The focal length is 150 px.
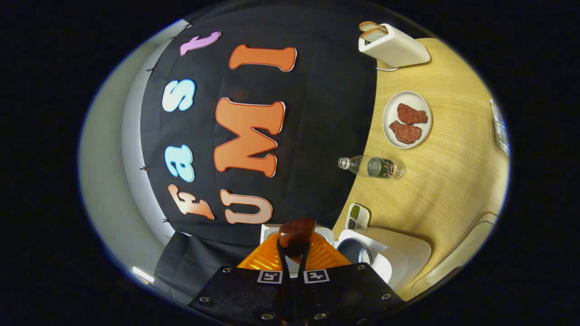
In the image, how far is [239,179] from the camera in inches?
25.13

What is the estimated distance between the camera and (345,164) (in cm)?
32.4

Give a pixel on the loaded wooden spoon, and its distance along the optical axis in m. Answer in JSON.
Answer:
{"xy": [297, 232], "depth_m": 0.100}

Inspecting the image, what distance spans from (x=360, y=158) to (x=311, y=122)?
0.315 meters

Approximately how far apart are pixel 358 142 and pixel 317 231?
47.7 cm

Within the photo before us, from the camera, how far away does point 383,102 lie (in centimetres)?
44.3

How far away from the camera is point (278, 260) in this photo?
8.1 centimetres

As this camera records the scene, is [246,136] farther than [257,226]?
No

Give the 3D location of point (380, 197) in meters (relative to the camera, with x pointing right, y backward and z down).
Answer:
(0.342, -0.468, 0.137)

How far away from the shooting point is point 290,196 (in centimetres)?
70.0

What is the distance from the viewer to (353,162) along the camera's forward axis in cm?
31.1

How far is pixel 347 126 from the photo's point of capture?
1.879 feet

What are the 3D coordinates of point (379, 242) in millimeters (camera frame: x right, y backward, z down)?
(190, -225, 187)

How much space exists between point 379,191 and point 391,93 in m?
0.435

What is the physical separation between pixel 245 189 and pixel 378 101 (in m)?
0.758

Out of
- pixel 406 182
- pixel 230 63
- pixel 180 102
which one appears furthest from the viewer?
pixel 180 102

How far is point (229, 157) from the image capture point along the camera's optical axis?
58.9 centimetres

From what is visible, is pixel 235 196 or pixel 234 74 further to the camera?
pixel 235 196
